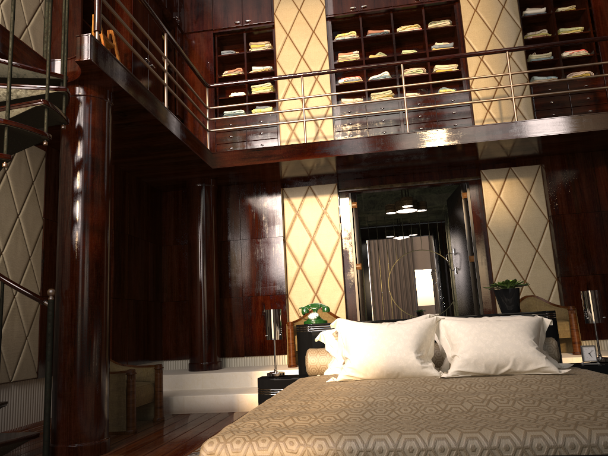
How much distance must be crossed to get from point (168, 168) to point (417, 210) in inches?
119

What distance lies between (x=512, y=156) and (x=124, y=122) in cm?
367

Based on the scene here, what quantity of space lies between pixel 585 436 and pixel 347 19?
5733mm

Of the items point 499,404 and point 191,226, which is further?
point 191,226

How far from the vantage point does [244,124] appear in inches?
237

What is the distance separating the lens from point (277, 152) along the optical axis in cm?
505

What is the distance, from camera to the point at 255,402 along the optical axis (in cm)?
422

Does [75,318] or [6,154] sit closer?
[6,154]

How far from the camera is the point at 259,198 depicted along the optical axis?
224 inches

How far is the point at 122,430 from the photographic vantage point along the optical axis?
139 inches

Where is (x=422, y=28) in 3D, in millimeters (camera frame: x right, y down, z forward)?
(1376, -2320, 6115)

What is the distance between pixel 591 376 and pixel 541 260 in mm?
3239

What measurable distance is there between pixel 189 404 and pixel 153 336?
1.27m

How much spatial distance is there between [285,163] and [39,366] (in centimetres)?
271

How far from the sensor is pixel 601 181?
5.18m

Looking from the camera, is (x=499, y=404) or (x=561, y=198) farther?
(x=561, y=198)

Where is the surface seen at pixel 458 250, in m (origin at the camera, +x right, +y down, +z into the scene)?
(1.75, 0.25, 5.96)

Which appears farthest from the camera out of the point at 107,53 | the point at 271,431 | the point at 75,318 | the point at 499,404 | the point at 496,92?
the point at 496,92

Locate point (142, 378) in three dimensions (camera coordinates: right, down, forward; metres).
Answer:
(-1.26, 1.17, 4.08)

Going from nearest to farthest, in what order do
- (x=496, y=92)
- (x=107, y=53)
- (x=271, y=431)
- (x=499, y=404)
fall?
1. (x=271, y=431)
2. (x=499, y=404)
3. (x=107, y=53)
4. (x=496, y=92)

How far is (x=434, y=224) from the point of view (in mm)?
7348

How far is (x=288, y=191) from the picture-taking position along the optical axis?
574 cm

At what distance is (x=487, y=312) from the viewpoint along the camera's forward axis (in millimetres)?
5346
